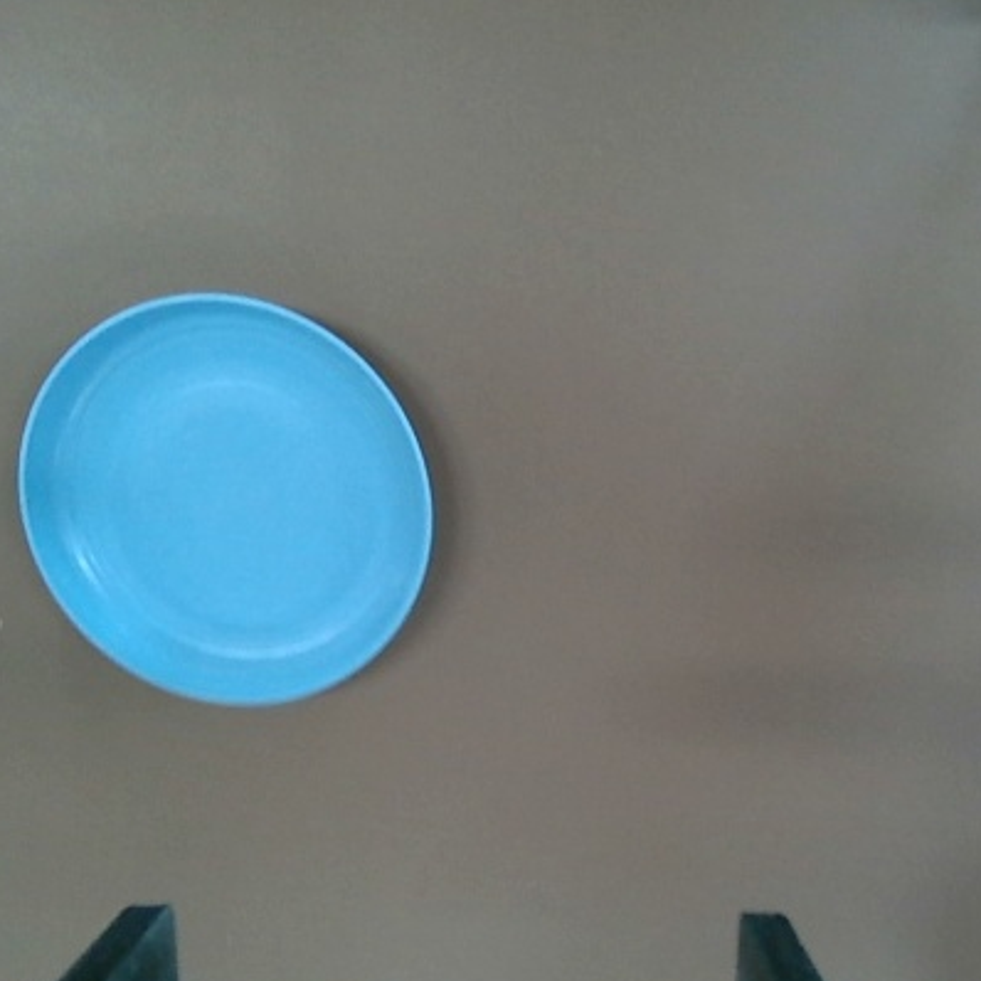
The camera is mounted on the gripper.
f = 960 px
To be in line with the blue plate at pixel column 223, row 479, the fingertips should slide 14 centimetres left.
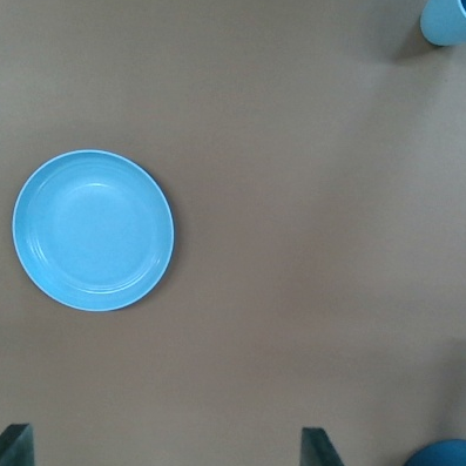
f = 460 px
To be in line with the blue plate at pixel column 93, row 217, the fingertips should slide 12 centimetres left.
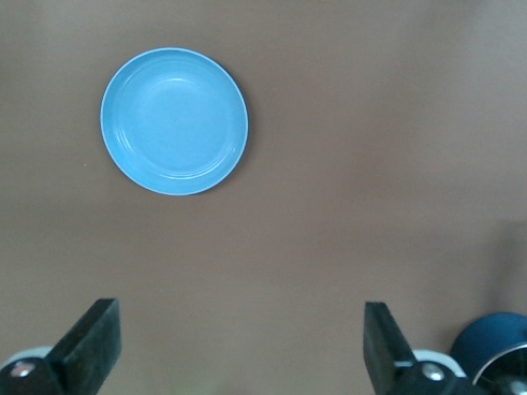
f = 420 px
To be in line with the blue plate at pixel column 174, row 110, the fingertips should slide 12 centimetres left.
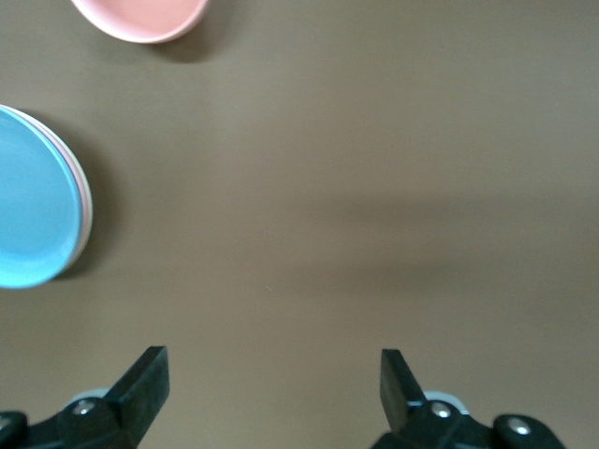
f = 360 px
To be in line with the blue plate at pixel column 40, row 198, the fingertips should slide 27 centimetres left.
